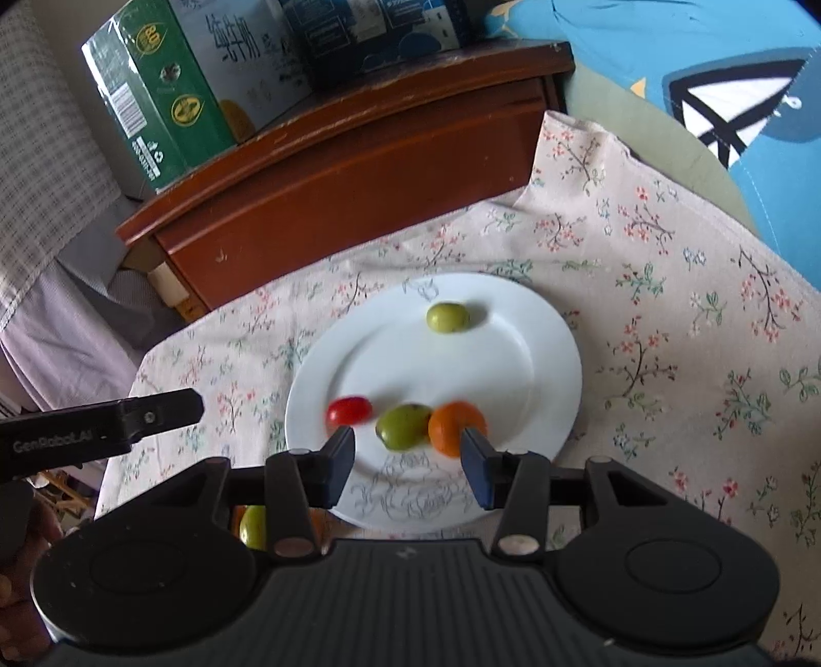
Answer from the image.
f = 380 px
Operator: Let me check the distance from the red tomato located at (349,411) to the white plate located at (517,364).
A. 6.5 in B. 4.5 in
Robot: B
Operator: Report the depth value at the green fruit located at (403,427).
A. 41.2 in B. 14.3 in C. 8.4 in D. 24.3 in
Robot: C
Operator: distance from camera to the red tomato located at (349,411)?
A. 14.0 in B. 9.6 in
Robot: B
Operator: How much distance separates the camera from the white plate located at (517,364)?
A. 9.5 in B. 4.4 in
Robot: A
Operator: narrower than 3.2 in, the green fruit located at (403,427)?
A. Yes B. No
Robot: A
